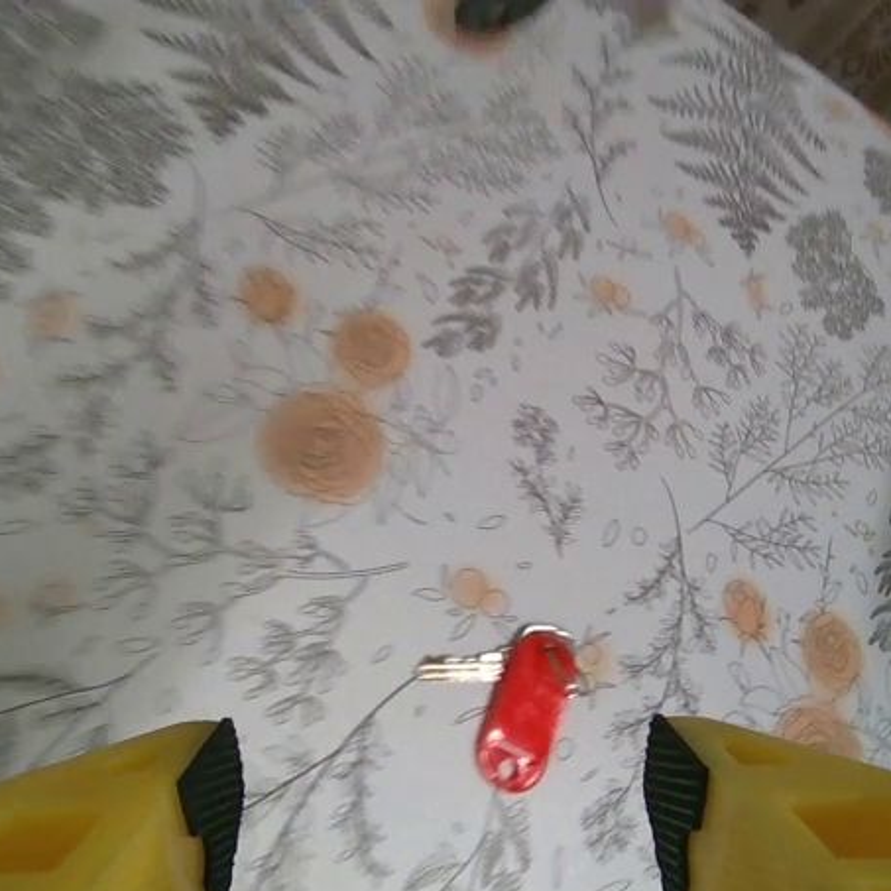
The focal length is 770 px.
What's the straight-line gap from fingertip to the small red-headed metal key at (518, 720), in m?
The small red-headed metal key at (518, 720) is 0.147 metres away.
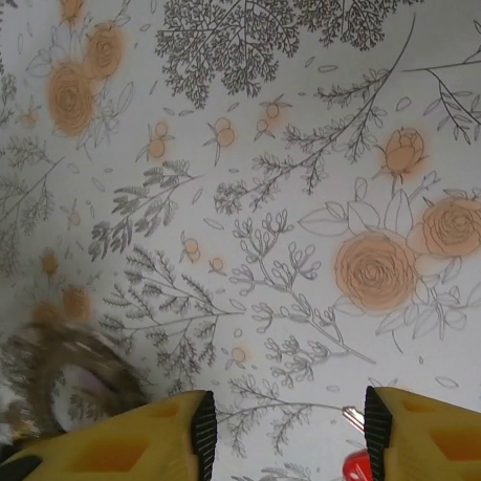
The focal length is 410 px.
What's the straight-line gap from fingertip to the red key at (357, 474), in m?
The red key at (357, 474) is 0.155 metres away.
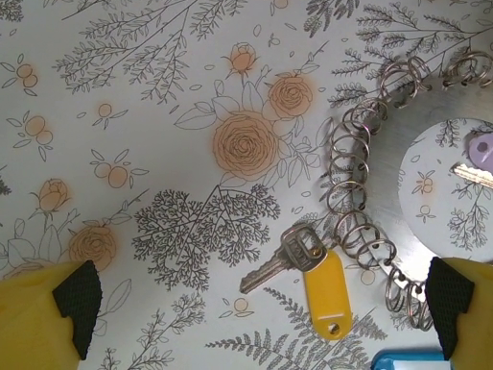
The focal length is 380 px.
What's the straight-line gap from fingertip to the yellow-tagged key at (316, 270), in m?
The yellow-tagged key at (316, 270) is 0.126 metres away.
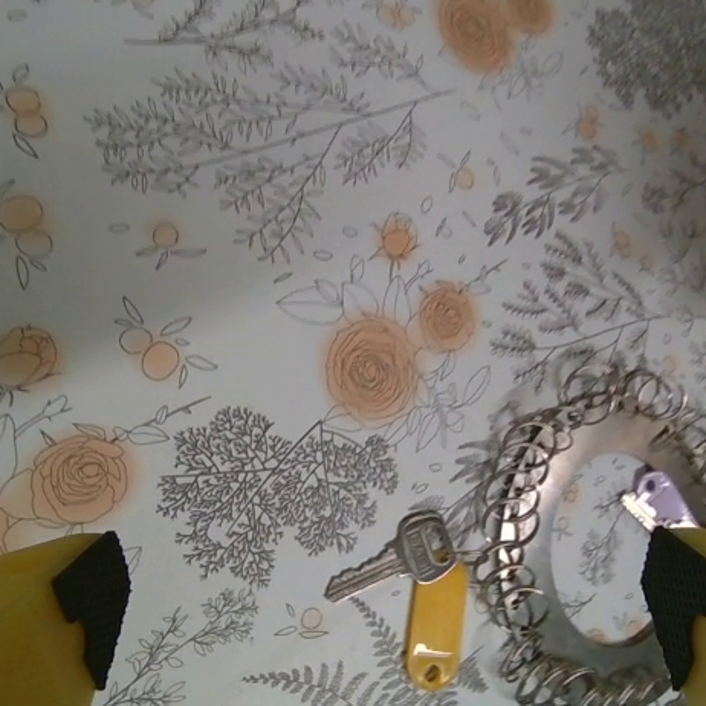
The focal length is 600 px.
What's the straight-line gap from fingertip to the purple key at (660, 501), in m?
The purple key at (660, 501) is 0.243 metres away.
